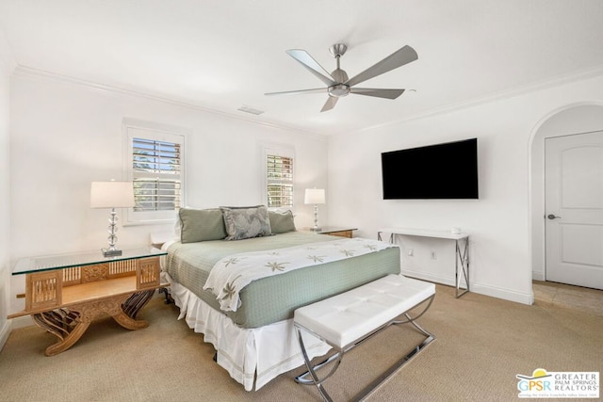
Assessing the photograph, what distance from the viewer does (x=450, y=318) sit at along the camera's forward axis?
2.77m

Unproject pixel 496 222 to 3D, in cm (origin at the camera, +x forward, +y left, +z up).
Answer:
(339, -236, -26)

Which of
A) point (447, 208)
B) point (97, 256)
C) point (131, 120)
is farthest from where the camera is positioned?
point (447, 208)

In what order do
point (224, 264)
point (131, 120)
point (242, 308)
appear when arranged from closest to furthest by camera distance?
point (242, 308) < point (224, 264) < point (131, 120)

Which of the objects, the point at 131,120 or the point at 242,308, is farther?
the point at 131,120

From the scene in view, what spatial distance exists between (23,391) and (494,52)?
13.8 ft

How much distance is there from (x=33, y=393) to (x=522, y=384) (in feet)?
10.0

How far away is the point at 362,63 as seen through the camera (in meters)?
2.53

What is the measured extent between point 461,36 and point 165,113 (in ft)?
10.5

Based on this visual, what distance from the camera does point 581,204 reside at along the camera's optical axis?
3.69m

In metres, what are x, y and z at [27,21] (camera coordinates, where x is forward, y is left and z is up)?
(1.96, 1.92, 1.26)

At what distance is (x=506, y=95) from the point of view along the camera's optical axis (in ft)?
10.6

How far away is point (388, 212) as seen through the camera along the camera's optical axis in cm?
449

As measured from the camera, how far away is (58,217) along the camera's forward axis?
9.20 ft

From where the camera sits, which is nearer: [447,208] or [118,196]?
[118,196]

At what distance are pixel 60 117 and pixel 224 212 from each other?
1885 millimetres

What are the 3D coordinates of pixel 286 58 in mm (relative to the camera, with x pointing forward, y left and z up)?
(2482, 130, 1264)

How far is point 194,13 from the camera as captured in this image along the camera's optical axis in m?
1.89

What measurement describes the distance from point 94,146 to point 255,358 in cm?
280

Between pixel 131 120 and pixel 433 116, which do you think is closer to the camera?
pixel 131 120

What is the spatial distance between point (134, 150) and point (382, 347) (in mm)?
3303

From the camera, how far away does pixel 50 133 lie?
9.10ft

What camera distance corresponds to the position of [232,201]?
4.06m
